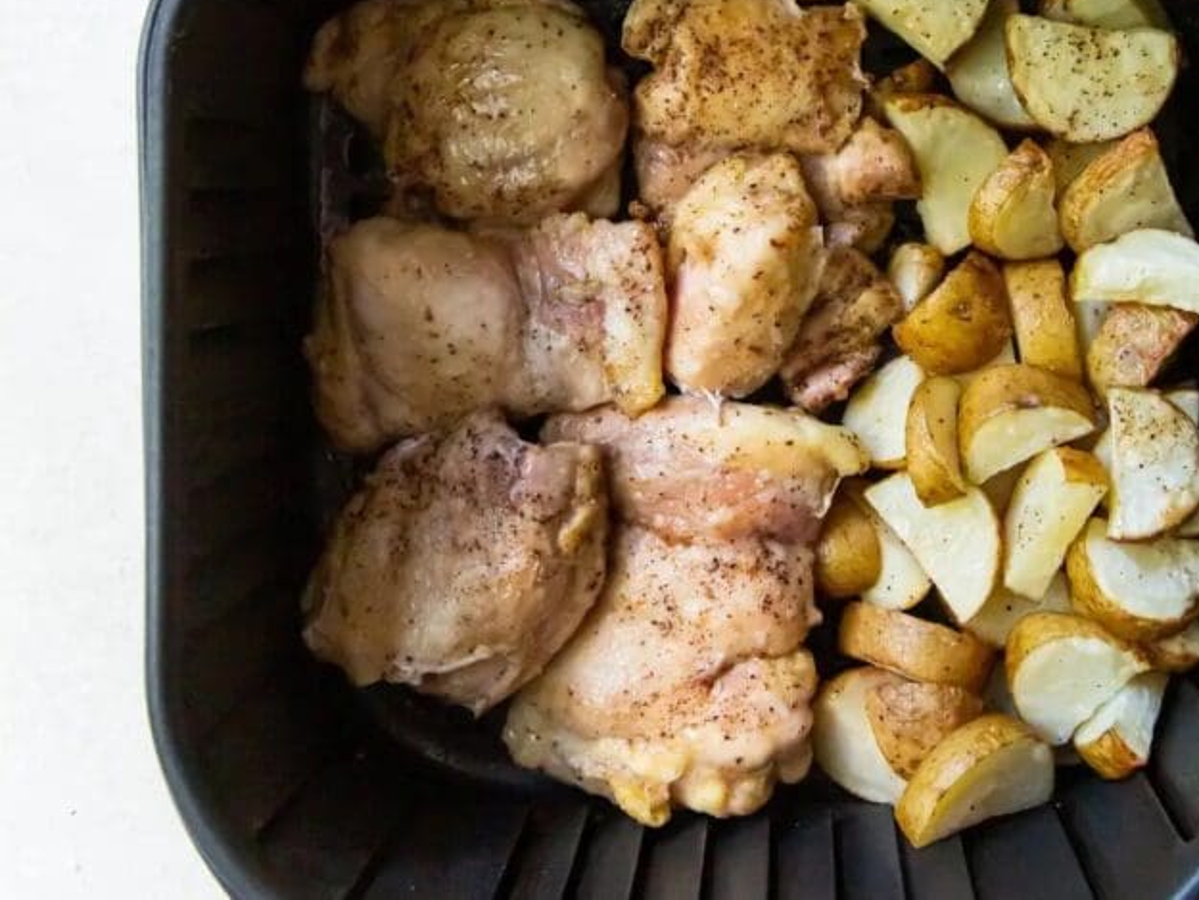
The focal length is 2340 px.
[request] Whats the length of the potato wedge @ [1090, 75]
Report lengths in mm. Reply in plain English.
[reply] The longest side of the potato wedge @ [1090, 75] is approximately 36 millimeters.
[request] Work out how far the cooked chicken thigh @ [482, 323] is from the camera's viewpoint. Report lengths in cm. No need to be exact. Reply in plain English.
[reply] Along the camera's viewing axis, the cooked chicken thigh @ [482, 323] is 51 centimeters out.
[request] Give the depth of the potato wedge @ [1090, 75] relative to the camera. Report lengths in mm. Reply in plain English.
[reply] The range from the camera to the potato wedge @ [1090, 75] is 508 millimeters.
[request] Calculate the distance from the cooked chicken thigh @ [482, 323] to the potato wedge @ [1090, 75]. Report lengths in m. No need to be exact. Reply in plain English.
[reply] In the real scene, the cooked chicken thigh @ [482, 323] and the potato wedge @ [1090, 75] are separated by 0.14 meters, point to point.
